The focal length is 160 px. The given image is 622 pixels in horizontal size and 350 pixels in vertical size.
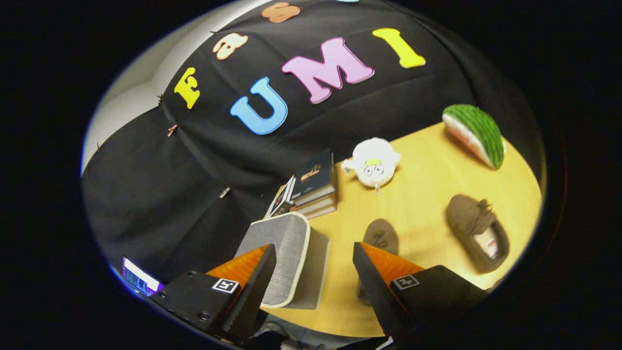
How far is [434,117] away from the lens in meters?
0.618

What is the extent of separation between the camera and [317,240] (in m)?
0.379

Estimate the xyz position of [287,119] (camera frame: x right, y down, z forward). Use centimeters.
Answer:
(-14.8, -38.4, 79.4)

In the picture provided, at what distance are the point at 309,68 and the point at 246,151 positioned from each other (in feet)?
2.241

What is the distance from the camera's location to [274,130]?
848 millimetres

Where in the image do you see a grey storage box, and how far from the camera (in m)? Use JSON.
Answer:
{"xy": [286, 257], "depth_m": 0.271}

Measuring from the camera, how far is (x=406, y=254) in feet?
0.905

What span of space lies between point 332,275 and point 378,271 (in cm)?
31.8

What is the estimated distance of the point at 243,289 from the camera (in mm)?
67

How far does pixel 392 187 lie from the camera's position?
0.466 metres

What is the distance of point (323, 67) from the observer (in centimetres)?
57.4

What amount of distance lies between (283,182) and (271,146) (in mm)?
315

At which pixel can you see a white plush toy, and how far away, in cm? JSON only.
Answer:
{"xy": [373, 164], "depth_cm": 47.6}

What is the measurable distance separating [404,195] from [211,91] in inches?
47.00

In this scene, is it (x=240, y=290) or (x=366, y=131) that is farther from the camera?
(x=366, y=131)

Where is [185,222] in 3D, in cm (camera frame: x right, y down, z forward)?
(-84.6, 31.2, 75.2)

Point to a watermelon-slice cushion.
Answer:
(475, 133)

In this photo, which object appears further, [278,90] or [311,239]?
[278,90]

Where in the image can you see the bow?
(484, 213)

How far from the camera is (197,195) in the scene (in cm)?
90.7

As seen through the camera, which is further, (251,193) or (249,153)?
(251,193)
